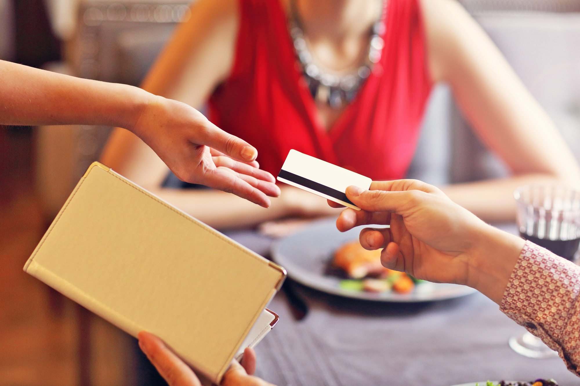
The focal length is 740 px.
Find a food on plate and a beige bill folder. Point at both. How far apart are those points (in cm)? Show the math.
Food on plate: at (369, 270), depth ≈ 86.5 cm
Beige bill folder: at (156, 271), depth ≈ 62.7 cm
Gap in the image plane ≈ 20.7 cm
Depth gap = 86.5 - 62.7 = 23.8 cm
Straight-line distance = √(gap in the image plane² + depth gap²) = √(20.7² + 23.8²) = 31.5 cm
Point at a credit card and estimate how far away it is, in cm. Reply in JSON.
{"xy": [320, 178], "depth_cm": 71.8}
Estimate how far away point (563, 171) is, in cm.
117.8
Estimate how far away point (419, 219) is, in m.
0.715
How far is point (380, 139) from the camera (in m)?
1.276
